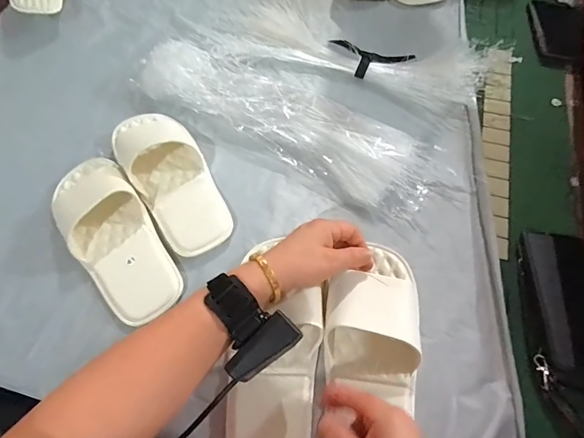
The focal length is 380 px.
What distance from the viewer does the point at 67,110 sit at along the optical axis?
59.2 centimetres

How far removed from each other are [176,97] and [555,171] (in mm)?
558

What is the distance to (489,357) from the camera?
40.2cm

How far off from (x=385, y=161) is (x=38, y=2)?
2.289ft

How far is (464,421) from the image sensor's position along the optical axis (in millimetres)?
370

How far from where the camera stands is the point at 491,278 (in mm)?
435

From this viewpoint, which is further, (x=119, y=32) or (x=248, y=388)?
(x=119, y=32)

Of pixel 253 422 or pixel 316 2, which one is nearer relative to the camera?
pixel 253 422

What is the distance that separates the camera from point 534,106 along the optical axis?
573 millimetres

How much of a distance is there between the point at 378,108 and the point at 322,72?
120 millimetres

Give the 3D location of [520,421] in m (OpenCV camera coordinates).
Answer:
(0.223, 0.197, 0.365)

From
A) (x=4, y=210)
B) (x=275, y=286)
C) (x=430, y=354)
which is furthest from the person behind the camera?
(x=4, y=210)

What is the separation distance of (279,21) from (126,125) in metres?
0.32

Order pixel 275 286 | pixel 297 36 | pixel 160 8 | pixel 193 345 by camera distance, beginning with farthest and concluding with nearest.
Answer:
pixel 160 8, pixel 297 36, pixel 275 286, pixel 193 345

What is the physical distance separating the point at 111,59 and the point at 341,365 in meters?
0.62

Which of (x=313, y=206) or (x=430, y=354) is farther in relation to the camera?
(x=313, y=206)

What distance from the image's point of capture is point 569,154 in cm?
52.7

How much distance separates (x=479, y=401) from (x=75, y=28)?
0.87 metres

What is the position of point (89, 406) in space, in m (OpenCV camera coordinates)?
(-0.148, 0.137, 0.282)

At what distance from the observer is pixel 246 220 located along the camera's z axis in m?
0.50

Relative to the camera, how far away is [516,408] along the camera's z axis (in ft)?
1.21

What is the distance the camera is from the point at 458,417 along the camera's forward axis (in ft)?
1.23

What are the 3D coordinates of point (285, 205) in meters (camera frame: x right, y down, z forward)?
(-0.008, -0.018, 0.510)
